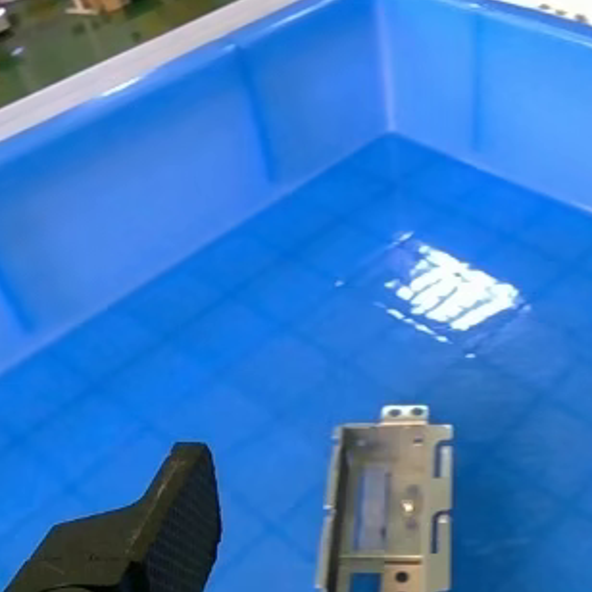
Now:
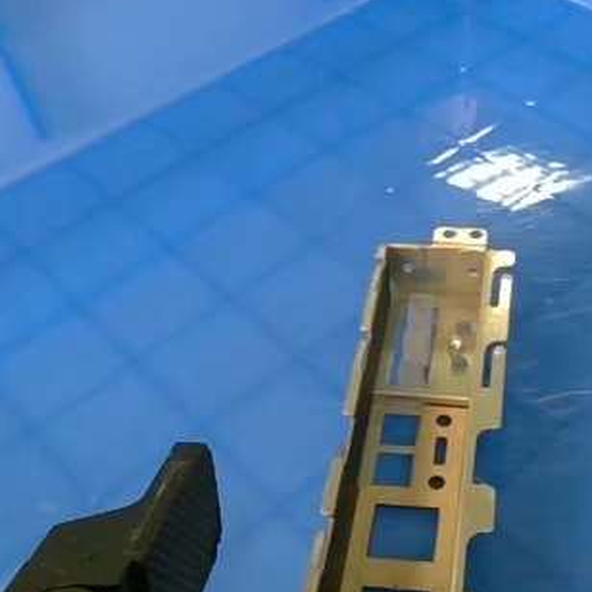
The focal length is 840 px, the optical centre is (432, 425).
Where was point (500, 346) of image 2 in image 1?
[445, 515]
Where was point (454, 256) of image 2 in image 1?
[401, 430]
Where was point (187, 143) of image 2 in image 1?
[156, 326]
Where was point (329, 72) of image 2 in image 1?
[279, 250]
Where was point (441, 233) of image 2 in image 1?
[387, 412]
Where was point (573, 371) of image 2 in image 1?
[510, 521]
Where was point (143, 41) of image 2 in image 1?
[112, 240]
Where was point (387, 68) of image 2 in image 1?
[330, 244]
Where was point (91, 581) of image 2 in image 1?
on the gripper
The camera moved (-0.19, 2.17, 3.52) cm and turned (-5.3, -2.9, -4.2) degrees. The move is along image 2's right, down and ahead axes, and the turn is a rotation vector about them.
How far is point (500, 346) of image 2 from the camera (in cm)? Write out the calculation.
Same point in image 1: (445, 515)
Lens distortion: small
Corrected for the turn = (445, 515) rotated by (5.3, 2.9, 4.2) degrees = (484, 439)
Parallax in y = 439 - 346 = 93 px
Pixels from centre = 439 - 425 = 14 px
Depth = (focal length * move down - pixels from centre * move ahead) / parallax = (840 * 2.17 - 14 * 3.52) / 93 = (1822.8 - 49.28) / 93 = 1773.52 / 93 = 19.1 cm
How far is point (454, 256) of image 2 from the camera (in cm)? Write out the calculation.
Same point in image 1: (401, 430)
Lens distortion: small
Corrected for the turn = (401, 430) rotated by (5.3, 2.9, 4.2) degrees = (446, 351)
Parallax in y = 351 - 256 = 95 px
Pixels from centre = 351 - 425 = -74 px
Depth = (focal length * move down - pixels from centre * move ahead) / parallax = (840 * 2.17 - (-74) * 3.52) / 95 = (1822.8 - (-260.48)) / 95 = 2083.28 / 95 = 21.9 cm
